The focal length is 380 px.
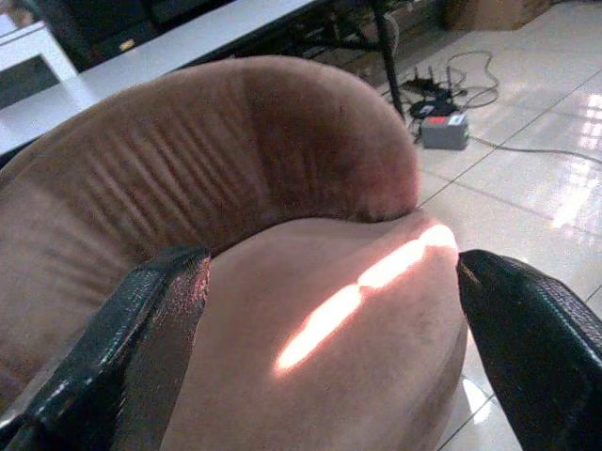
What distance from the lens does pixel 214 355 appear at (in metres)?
0.599

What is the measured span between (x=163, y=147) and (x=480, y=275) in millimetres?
752

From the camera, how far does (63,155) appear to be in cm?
70.2

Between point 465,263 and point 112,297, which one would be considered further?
point 465,263

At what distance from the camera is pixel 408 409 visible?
0.505 metres

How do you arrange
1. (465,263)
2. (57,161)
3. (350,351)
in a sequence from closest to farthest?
1. (465,263)
2. (350,351)
3. (57,161)

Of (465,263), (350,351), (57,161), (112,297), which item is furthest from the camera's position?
(57,161)

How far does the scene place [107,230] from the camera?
0.717 m

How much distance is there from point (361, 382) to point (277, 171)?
1.462ft

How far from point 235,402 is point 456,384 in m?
0.346

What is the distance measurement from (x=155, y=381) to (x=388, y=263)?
609 millimetres

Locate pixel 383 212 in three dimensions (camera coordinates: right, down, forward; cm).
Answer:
(15.3, -2.4, 74.5)

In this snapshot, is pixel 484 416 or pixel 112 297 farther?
pixel 484 416

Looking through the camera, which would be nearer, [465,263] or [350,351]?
[465,263]

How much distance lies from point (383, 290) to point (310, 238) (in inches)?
8.77

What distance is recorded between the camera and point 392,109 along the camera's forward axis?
693 mm

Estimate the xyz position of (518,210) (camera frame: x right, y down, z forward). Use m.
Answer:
(0.638, -0.043, 1.138)

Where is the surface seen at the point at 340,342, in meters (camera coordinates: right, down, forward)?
(0.053, 0.170, 0.555)

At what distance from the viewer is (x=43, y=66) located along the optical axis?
1228 mm

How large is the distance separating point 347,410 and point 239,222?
1.498 feet

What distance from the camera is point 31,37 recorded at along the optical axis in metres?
1.185

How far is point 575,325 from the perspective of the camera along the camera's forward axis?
65mm

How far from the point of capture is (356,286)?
2.055 feet
